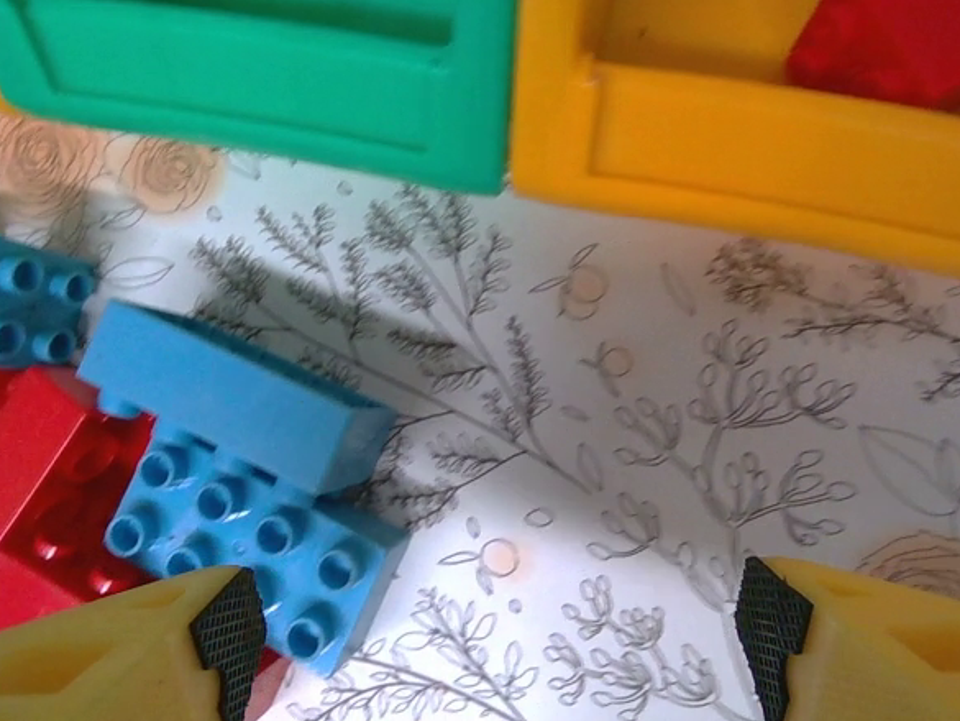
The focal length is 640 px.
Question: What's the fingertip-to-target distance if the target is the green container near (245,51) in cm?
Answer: about 11.6 centimetres

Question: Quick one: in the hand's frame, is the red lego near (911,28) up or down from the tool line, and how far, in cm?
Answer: 7.6 centimetres up

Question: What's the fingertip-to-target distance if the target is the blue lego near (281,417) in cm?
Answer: about 6.4 centimetres

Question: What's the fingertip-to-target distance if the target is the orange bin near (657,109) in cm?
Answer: about 8.6 centimetres

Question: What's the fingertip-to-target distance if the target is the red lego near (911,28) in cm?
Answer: about 12.6 centimetres

